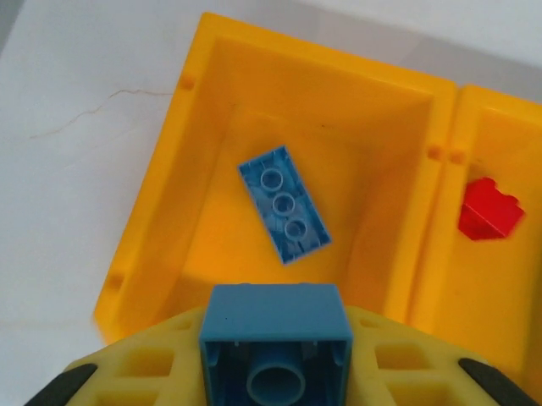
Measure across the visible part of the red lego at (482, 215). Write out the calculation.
Physical size ~ 3.4 cm
Edges: (467, 235), (502, 192)
Size in pixels = sqrt((502 - 467)**2 + (235 - 192)**2) = 55 px
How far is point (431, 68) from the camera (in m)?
0.230
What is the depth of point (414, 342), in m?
0.069
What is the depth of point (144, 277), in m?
0.147
